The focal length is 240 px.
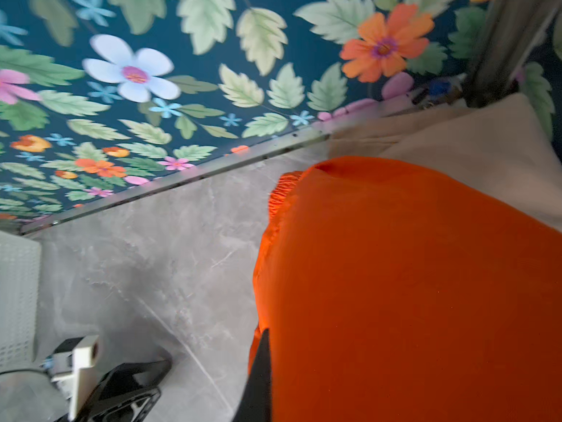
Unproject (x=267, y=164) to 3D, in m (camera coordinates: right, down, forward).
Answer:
(-0.020, -0.069, 0.377)

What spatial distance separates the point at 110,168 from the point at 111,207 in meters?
0.140

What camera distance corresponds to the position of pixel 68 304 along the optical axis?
0.548m

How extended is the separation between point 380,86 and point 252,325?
344 mm

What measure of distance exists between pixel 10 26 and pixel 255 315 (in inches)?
14.76

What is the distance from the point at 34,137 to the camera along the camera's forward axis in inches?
13.47

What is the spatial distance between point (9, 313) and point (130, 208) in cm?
37.0

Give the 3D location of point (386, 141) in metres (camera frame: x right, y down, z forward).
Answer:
(0.134, -0.083, 0.307)

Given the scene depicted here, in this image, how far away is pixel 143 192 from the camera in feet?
1.686

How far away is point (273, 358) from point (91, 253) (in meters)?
0.634

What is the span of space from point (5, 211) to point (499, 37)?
1021 mm

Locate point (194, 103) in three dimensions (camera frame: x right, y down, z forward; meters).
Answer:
(-0.111, -0.129, 0.304)

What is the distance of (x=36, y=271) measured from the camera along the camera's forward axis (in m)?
0.612

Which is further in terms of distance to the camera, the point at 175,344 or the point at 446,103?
the point at 175,344

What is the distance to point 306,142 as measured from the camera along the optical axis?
1.196 feet

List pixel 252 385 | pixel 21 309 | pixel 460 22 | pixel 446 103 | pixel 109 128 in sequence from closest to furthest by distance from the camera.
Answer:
pixel 252 385 < pixel 460 22 < pixel 446 103 < pixel 109 128 < pixel 21 309

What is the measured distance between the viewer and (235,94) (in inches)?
11.67

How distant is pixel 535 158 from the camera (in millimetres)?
233

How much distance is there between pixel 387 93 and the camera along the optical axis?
0.317m

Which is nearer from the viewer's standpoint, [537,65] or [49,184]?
[537,65]

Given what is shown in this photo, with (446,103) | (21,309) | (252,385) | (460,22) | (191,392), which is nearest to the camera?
(252,385)

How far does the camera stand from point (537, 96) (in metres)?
0.242

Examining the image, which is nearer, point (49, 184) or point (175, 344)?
point (175, 344)
